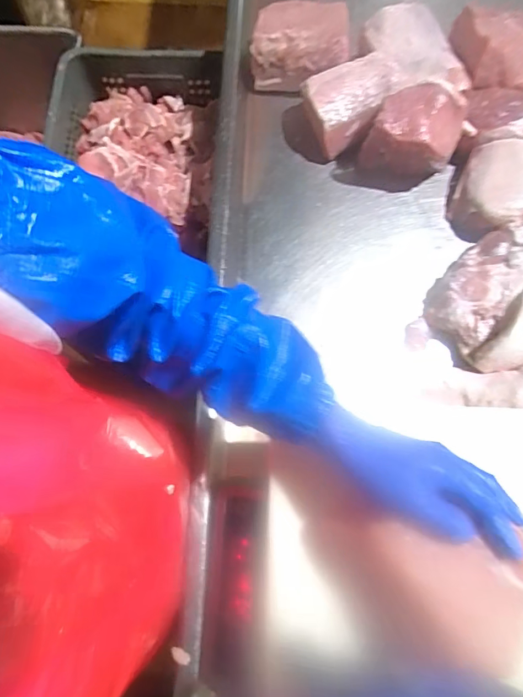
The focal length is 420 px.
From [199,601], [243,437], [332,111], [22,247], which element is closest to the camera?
[22,247]

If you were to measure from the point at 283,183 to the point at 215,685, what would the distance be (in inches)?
26.41

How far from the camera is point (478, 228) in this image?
2.045 feet

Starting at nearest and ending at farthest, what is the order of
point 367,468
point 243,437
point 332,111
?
point 367,468, point 243,437, point 332,111

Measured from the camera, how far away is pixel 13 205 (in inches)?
9.25

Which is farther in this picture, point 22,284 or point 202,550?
point 202,550

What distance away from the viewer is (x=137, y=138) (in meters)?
0.85

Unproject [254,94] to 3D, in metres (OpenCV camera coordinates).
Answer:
(-0.015, -0.416, 0.745)

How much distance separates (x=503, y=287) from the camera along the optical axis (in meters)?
0.56

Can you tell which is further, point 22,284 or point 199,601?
point 199,601

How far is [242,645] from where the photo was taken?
417 mm

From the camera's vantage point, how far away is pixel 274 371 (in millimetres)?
329

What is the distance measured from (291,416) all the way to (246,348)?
0.06 metres

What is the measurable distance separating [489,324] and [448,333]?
0.05 m

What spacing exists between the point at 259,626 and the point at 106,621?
0.732ft

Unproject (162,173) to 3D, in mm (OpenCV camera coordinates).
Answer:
(-182, -312, 791)

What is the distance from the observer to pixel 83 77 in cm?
92.3

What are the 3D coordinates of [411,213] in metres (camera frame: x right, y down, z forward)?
(0.222, -0.197, 0.659)

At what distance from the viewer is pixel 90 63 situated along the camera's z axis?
0.89m

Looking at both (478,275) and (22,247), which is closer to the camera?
(22,247)

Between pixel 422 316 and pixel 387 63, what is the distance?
370mm

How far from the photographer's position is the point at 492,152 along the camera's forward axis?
0.62 metres

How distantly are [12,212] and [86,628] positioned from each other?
9.65 inches
